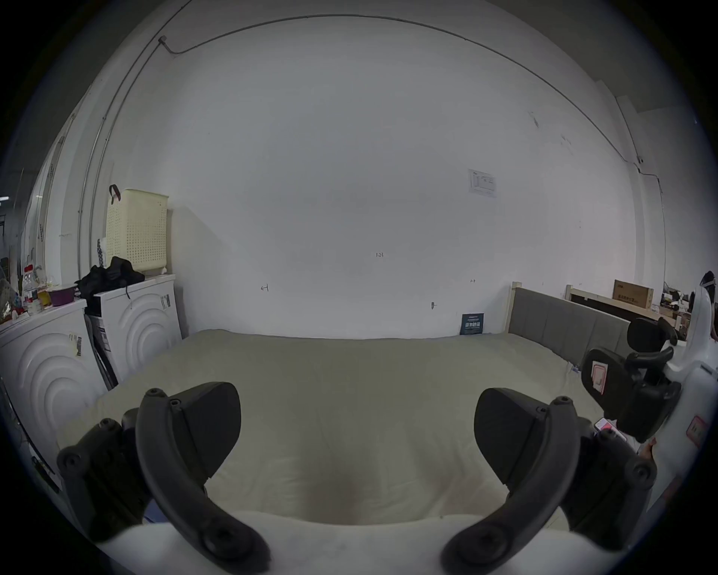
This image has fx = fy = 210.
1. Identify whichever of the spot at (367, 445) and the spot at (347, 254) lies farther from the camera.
spot at (347, 254)
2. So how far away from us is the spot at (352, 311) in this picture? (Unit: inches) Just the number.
46.5
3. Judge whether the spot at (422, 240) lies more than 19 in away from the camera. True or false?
true
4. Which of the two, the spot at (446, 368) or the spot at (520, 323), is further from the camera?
spot at (520, 323)
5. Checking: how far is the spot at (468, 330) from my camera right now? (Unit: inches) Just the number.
49.5
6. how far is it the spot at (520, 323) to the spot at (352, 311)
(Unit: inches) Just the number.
41.7
